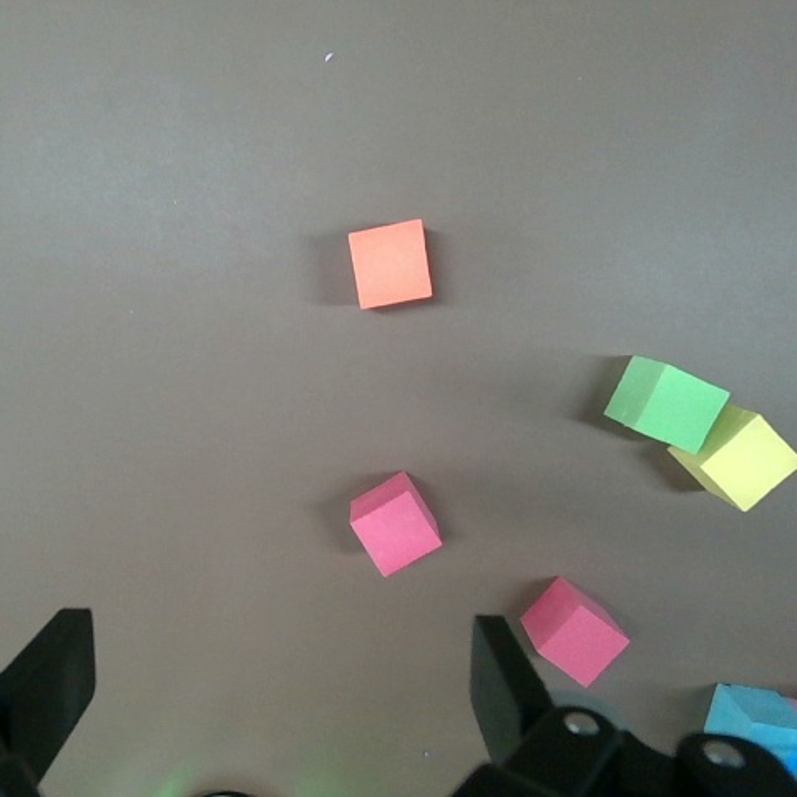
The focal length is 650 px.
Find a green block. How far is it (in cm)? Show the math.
Position in the image: (663, 402)
Edge pixels: (652, 436), (682, 370)
Size in the image = √((682 - 652)² + (436 - 370)²) = 72 px
True size ≈ 6.0 cm
Depth = focal length · true size / size in the image = 650 · 6.0 / 72 = 54.2 cm
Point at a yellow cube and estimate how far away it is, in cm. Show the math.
Position in the image: (741, 460)
Edge pixels: (711, 430), (768, 490)
Size in the image = √((768 - 711)² + (490 - 430)²) = 83 px
True size ≈ 6.7 cm
Depth = focal length · true size / size in the image = 650 · 6.7 / 83 = 52.5 cm
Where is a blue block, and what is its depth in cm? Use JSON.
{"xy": [744, 713], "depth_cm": 60.2}
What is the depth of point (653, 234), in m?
0.56
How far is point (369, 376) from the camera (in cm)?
59.8
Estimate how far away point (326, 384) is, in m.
0.60
